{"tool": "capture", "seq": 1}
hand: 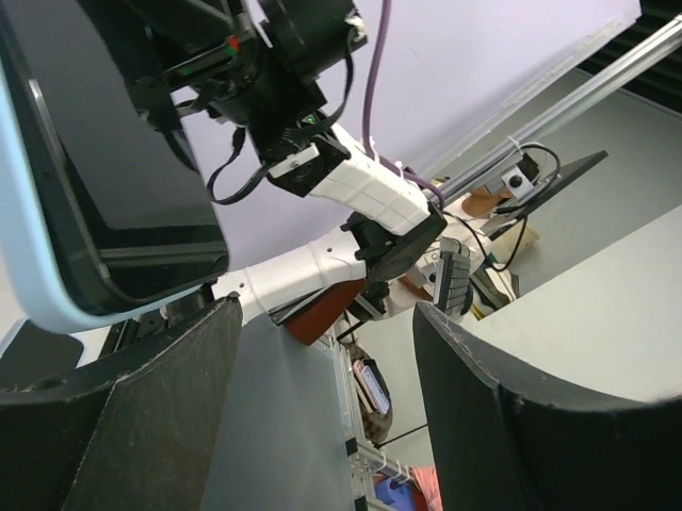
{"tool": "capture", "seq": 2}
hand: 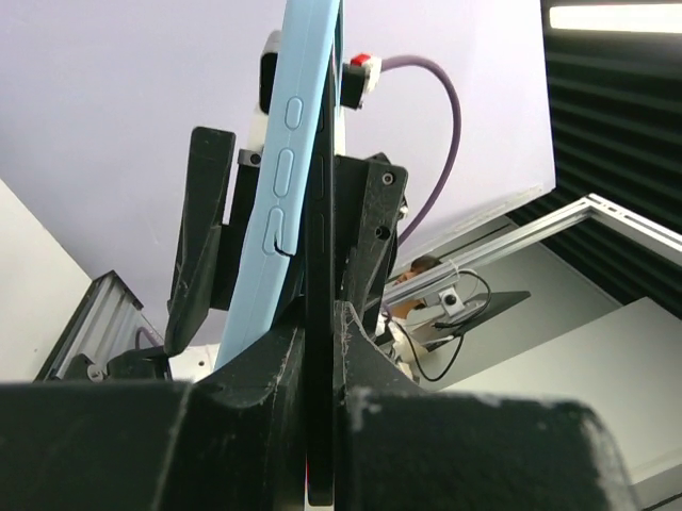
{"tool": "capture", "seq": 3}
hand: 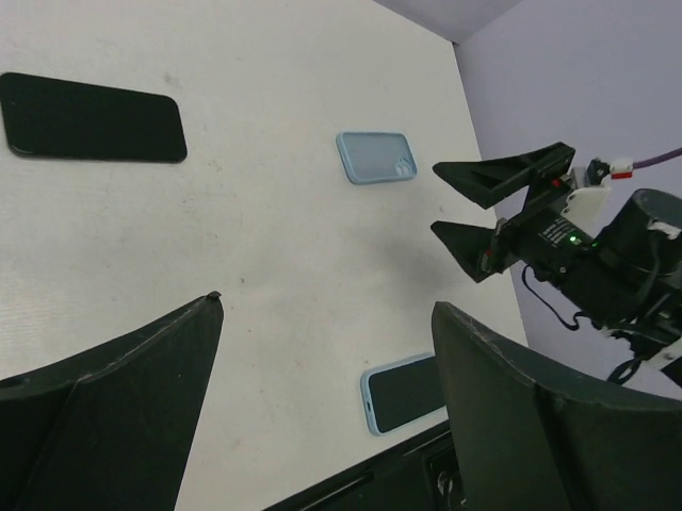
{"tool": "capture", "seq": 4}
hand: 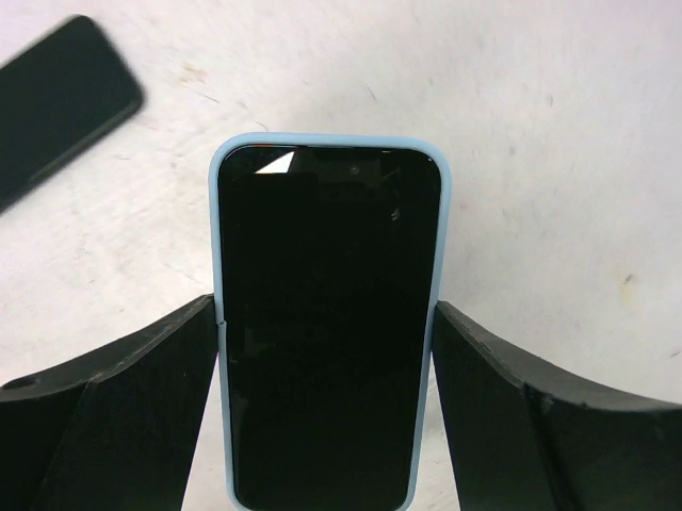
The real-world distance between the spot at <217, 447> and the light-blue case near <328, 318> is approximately 16.9 centimetres.
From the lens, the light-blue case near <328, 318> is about 14.3 centimetres away.
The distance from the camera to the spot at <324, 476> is 15.7 centimetres.
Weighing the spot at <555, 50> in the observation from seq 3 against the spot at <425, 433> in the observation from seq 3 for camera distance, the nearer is the spot at <425, 433> in the observation from seq 3.
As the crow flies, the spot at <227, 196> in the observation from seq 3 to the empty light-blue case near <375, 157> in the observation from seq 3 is 25.9 centimetres.
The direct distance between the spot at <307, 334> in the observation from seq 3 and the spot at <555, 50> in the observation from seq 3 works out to 72.2 centimetres.
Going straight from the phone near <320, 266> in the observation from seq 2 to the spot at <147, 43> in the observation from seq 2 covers 65.9 centimetres.
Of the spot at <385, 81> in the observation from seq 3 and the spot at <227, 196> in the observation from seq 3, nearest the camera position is the spot at <227, 196> in the observation from seq 3.
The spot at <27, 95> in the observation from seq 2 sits 60.3 centimetres from the camera.
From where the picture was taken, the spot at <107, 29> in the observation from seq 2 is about 59.2 centimetres away.
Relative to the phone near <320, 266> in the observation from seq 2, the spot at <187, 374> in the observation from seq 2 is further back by 39.3 centimetres.
